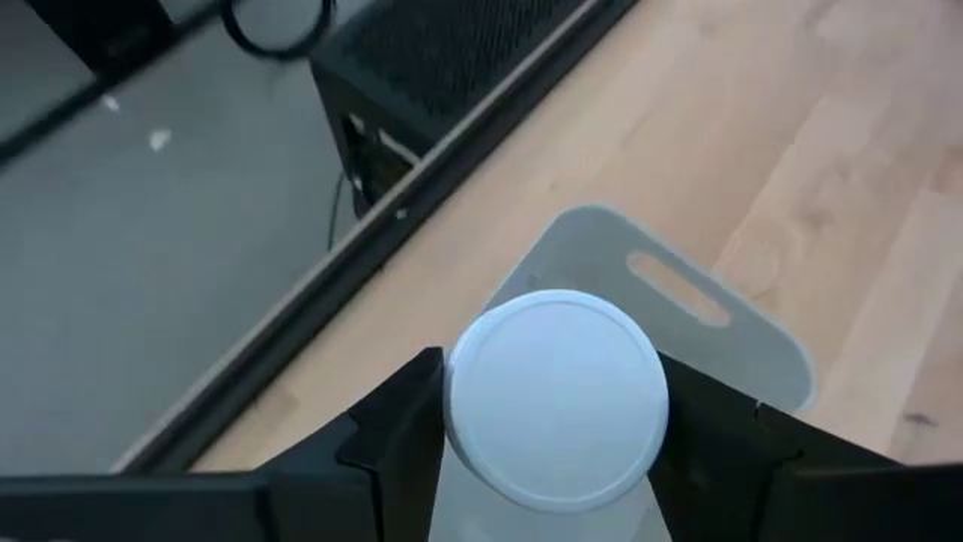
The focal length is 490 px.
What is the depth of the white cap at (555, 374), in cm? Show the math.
Actual span ≈ 3.5 cm
Edge pixels: (555, 291), (555, 512)
Span in pixels = 512 − 291 = 221 px
Distance = focal length × actual span / span in pixels = 490 × 3.5 / 221 = 7.8 cm
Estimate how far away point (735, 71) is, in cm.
38.6
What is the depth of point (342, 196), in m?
1.26
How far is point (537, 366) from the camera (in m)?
0.08
